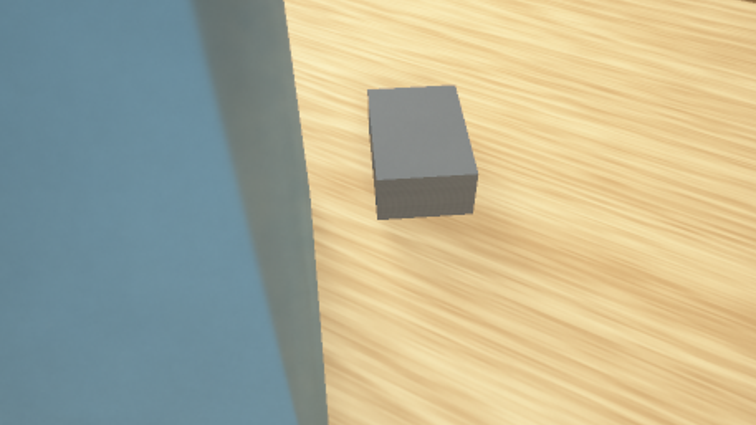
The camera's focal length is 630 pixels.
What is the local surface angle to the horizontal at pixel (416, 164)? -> 0 deg.
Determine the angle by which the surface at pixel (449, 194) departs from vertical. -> 0 deg.
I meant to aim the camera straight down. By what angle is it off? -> 42 deg.
